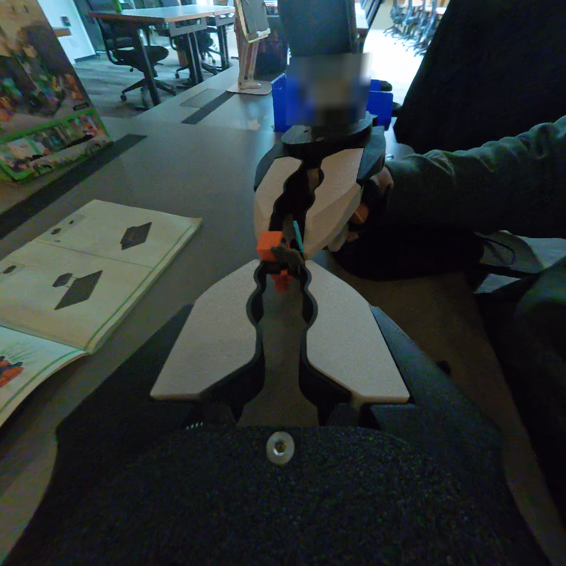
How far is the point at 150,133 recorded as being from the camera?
536mm

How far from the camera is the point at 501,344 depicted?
21.6 cm

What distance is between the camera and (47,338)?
0.218 meters

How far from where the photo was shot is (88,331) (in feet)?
0.724

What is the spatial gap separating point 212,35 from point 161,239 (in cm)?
568.2

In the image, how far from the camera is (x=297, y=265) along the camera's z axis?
0.128 metres

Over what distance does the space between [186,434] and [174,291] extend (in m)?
0.227

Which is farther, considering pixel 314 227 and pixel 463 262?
pixel 463 262

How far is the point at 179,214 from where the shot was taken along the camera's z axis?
0.345 metres

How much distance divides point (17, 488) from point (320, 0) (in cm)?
35.2

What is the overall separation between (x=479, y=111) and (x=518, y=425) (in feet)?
2.708

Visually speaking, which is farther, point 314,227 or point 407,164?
point 407,164

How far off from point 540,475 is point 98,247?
1.484 ft

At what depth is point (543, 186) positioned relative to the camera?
249 millimetres

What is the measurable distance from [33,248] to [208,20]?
14.558 ft

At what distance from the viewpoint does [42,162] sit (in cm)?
40.0

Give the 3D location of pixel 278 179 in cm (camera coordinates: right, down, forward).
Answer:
(-0.4, -7.3, 16.9)

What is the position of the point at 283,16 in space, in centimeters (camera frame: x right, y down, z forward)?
(0.0, -16.8, 15.1)

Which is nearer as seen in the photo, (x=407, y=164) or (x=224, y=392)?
(x=224, y=392)

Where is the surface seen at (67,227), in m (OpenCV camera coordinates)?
(-0.281, -0.073, 0.317)

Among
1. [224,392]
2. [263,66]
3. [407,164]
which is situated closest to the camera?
[224,392]

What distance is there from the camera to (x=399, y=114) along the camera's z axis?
783mm

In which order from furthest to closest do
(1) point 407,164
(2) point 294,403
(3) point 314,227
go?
(1) point 407,164 > (2) point 294,403 > (3) point 314,227
